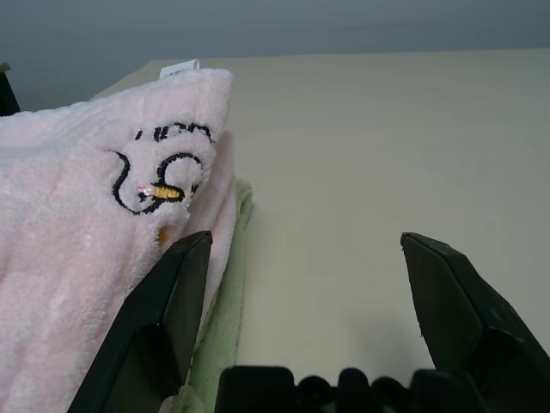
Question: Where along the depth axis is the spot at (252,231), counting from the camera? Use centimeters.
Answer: Roughly 22.1 cm from the viewpoint.

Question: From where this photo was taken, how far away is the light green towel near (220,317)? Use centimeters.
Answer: 15.7 cm or so.

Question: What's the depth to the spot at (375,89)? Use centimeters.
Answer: Its depth is about 51.7 cm.

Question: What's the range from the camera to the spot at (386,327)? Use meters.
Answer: The depth is 0.158 m.

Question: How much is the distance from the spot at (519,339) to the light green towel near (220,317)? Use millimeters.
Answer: Around 119 mm.

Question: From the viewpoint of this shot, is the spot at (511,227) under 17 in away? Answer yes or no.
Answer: Yes

